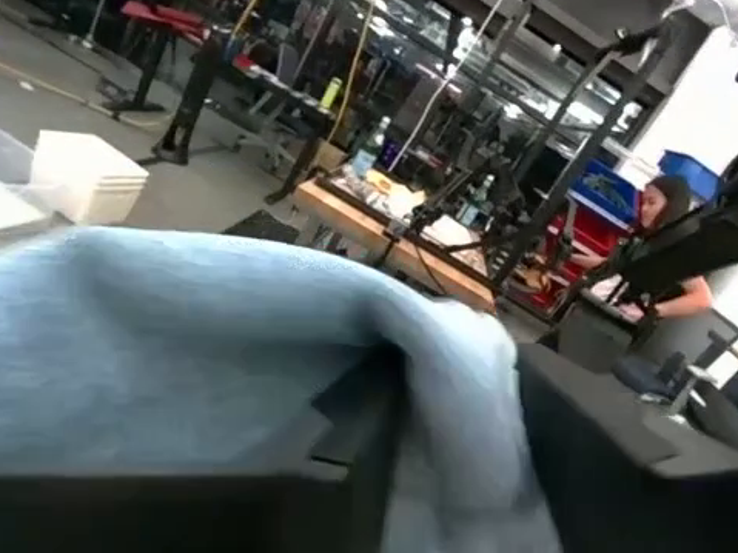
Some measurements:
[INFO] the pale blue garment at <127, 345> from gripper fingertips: 3 in
